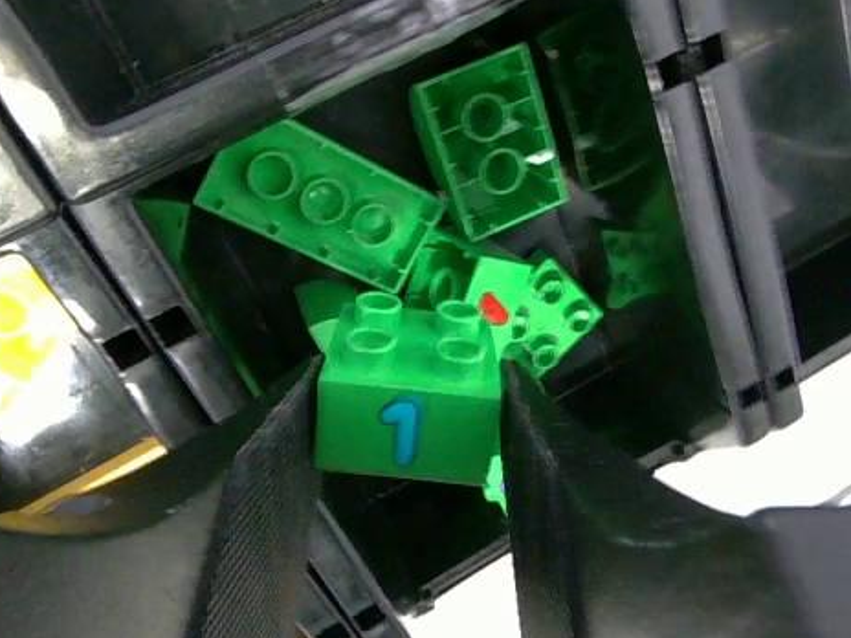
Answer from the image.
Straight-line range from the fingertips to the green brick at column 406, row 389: 2.1 centimetres.
